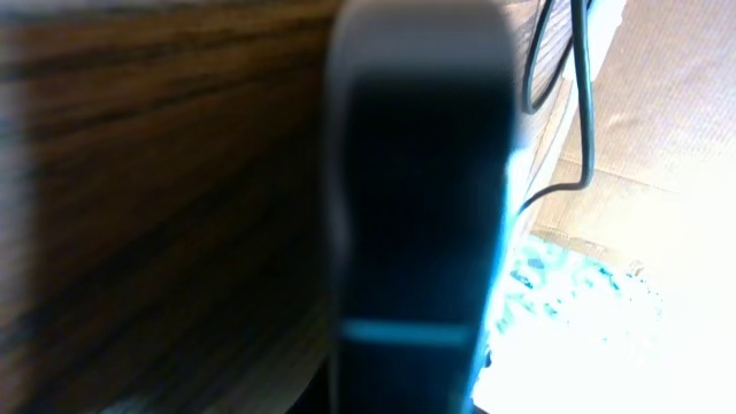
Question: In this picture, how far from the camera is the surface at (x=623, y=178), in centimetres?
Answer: 76.8 cm.

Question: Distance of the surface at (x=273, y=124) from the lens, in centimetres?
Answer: 6.0 cm.

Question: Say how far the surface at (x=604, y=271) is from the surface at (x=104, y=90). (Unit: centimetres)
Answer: 103.2 cm.

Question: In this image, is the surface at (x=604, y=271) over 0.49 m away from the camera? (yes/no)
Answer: Yes.

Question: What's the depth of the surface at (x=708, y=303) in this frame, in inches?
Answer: 30.7 in.

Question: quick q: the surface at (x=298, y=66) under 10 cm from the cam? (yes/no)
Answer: Yes.

